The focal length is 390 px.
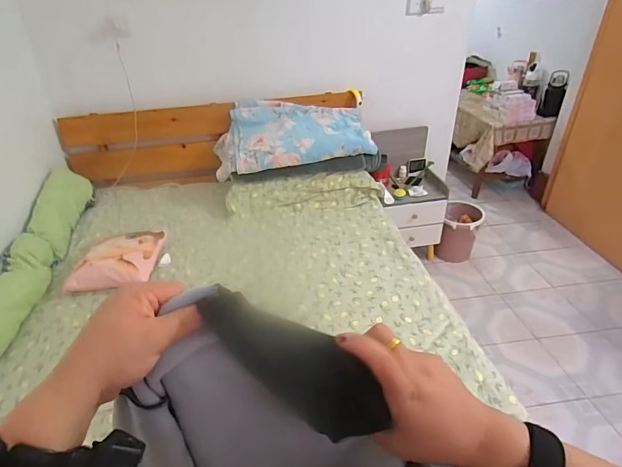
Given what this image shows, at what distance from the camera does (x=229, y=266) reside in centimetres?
144.6

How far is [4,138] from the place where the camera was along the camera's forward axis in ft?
4.827

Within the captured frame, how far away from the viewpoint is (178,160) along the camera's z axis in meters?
1.891

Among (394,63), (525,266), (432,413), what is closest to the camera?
(432,413)

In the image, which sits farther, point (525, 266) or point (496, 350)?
point (525, 266)

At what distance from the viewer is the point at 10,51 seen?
149.2cm

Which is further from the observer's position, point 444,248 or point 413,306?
point 444,248

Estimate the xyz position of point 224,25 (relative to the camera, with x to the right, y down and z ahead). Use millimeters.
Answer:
(-411, -983, 1800)

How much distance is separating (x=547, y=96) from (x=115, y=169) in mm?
2422

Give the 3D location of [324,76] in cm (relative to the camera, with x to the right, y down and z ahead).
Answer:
(6.3, -79.6, 197.9)

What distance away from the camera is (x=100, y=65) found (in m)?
1.656

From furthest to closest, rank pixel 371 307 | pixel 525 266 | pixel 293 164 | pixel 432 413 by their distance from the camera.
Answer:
pixel 525 266, pixel 293 164, pixel 371 307, pixel 432 413

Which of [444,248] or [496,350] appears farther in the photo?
[444,248]

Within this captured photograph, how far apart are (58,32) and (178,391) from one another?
71.38 inches

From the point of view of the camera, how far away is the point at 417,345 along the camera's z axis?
3.692 feet

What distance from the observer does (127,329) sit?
282mm

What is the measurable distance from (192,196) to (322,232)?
2.263 feet

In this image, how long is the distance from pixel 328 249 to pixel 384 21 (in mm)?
1098

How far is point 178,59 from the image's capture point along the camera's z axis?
175.8 centimetres

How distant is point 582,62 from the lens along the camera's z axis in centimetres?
212.5

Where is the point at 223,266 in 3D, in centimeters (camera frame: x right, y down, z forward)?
(-32.8, 12.4, 144.1)

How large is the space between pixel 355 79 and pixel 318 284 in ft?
3.805

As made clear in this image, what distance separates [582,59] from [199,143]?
200.3 cm
